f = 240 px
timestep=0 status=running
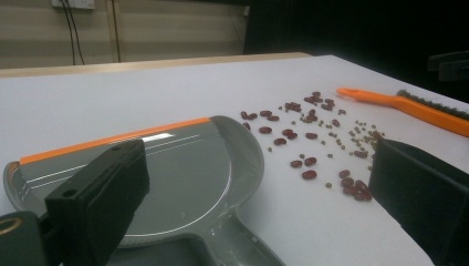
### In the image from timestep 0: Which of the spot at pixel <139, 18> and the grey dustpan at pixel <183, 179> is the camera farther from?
spot at pixel <139, 18>

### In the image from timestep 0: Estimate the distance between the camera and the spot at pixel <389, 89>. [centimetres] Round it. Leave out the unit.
50

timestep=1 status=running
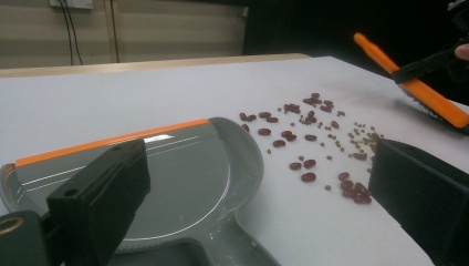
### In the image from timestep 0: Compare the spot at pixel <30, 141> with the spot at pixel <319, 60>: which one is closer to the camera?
spot at pixel <30, 141>

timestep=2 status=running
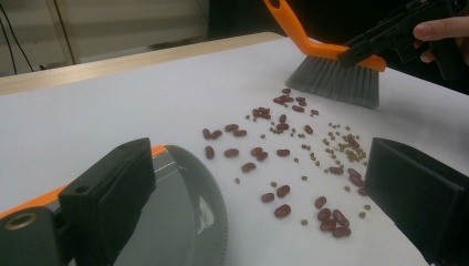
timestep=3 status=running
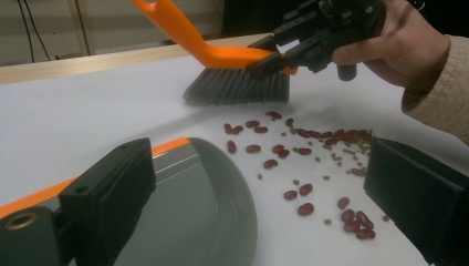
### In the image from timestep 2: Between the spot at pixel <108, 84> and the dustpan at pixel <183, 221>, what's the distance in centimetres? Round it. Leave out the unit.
24

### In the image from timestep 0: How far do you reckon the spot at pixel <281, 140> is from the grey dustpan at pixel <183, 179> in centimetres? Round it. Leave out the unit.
13

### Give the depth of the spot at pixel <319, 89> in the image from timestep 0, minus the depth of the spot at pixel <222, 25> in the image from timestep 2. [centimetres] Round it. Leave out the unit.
-109

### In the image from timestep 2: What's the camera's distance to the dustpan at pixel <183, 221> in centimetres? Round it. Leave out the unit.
19

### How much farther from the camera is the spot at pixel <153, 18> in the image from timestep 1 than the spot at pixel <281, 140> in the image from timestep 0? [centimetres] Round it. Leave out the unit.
109

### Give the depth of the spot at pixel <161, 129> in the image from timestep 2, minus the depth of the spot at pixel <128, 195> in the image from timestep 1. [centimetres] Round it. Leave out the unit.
20

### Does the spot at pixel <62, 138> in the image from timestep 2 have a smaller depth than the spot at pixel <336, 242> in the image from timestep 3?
no

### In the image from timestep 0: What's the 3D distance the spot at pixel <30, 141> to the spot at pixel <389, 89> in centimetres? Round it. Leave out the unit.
60

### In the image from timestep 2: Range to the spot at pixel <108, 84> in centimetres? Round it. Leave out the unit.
33

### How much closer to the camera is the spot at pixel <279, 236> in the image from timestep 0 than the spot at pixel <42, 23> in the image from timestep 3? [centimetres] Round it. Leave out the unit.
90

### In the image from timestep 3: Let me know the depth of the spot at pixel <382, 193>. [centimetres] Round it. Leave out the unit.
8

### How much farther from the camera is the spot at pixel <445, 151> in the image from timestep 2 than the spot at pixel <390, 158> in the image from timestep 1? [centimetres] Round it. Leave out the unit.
23

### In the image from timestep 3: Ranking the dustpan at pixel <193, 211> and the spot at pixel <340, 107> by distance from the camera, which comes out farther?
spot at pixel <340, 107>

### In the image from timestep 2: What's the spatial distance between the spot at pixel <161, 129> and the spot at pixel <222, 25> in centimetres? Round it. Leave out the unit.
143

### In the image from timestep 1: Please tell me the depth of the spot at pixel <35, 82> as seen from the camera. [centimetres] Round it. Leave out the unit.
31

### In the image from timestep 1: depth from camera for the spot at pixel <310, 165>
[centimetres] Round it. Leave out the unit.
24

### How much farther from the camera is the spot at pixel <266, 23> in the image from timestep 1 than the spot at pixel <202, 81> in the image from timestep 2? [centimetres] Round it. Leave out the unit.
114

